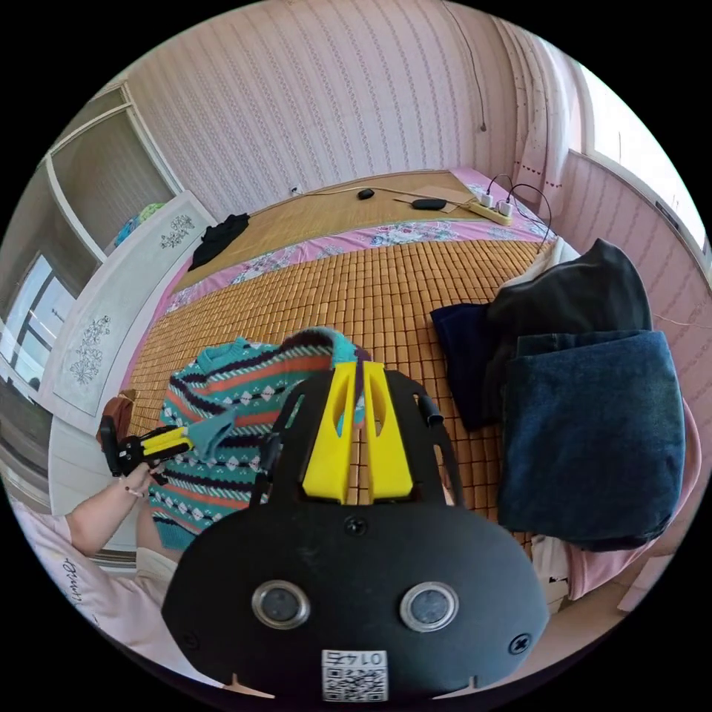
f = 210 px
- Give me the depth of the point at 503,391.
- Roughly 10.7 inches.
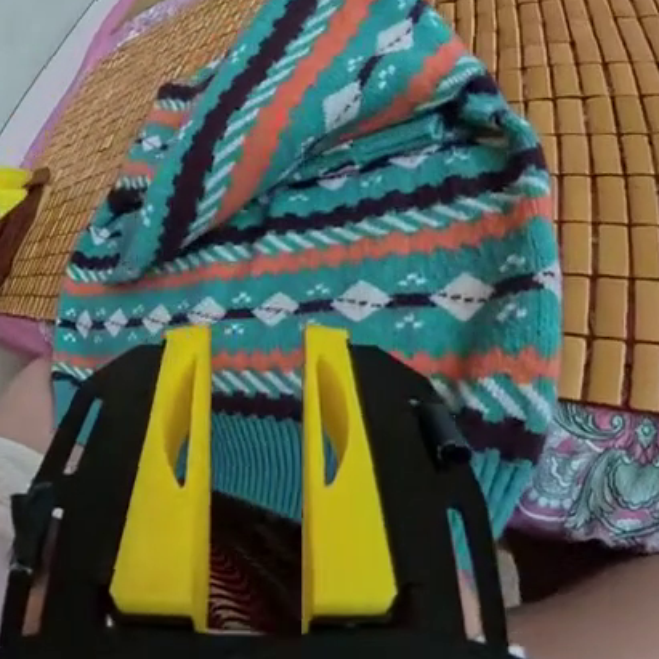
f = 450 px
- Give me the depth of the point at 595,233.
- Roughly 10.8 inches.
